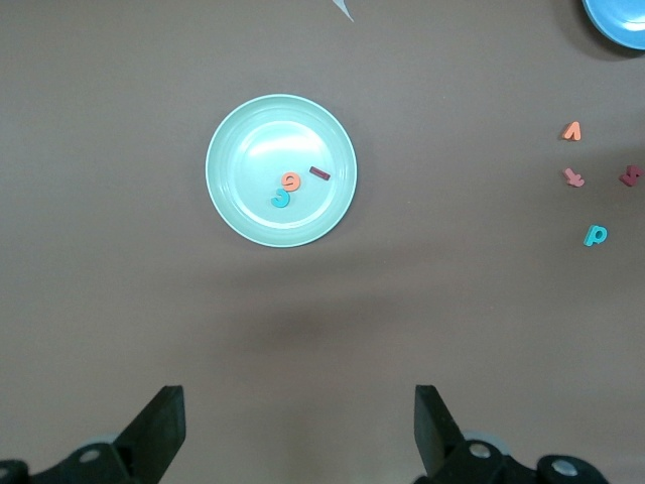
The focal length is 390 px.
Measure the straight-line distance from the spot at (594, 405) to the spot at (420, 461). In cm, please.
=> 29.0 centimetres.
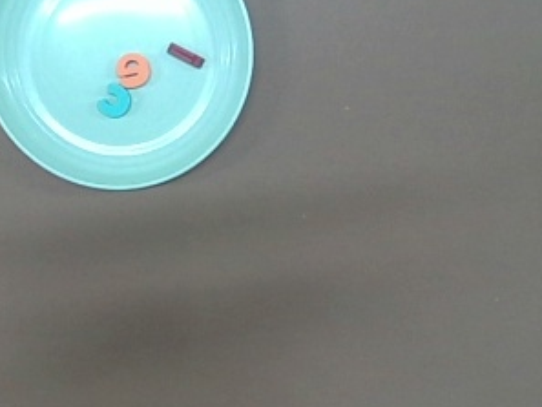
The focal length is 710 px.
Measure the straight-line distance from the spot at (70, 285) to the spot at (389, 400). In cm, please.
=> 28.3 centimetres.
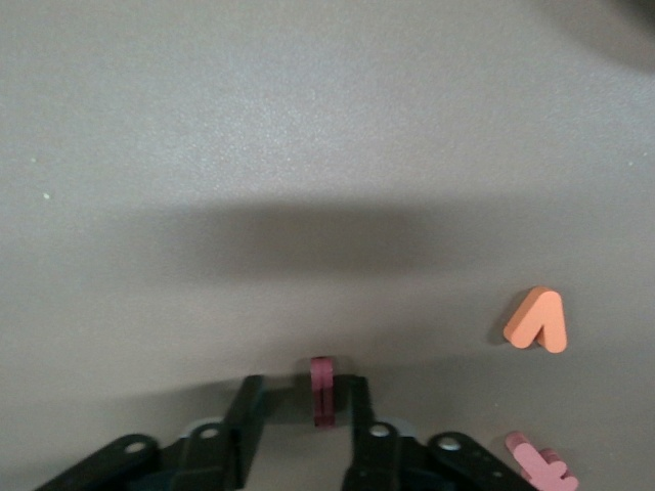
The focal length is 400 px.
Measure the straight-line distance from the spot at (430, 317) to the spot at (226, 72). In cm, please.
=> 11.6 centimetres.
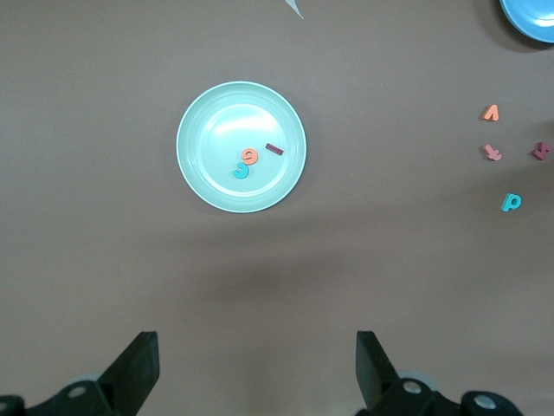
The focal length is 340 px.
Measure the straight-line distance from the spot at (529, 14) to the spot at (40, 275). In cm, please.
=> 87.9 centimetres.
